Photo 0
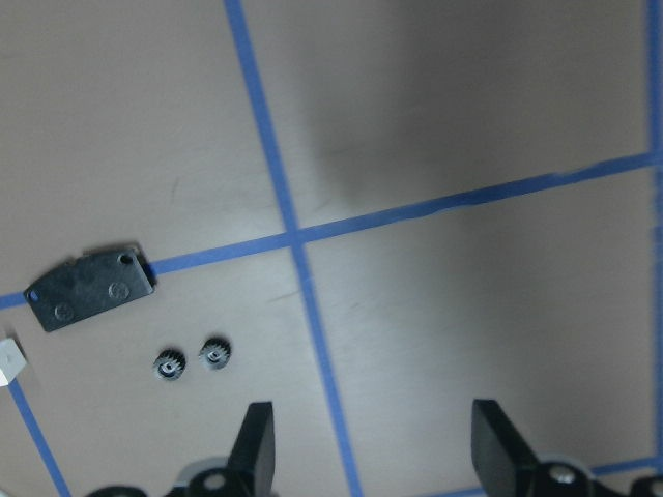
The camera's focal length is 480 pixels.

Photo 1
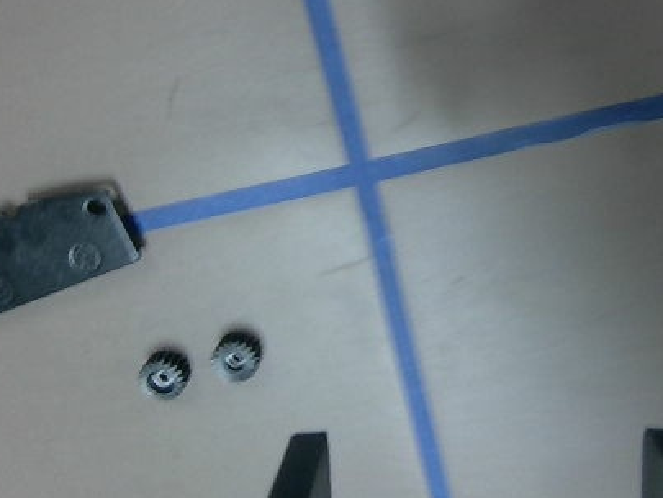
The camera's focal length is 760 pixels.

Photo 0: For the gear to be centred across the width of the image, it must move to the right.
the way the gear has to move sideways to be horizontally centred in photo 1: right.
